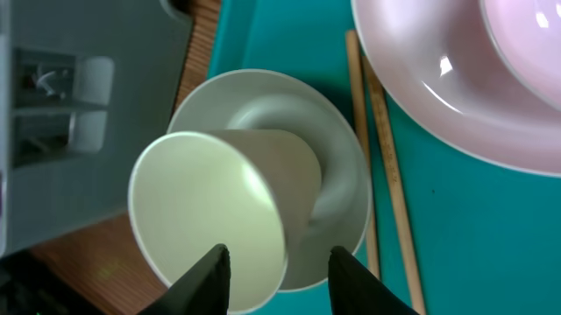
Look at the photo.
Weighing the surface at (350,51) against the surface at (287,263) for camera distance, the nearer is the surface at (287,263).
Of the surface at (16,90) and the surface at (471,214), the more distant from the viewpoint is the surface at (471,214).
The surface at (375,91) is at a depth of sixteen centimetres.
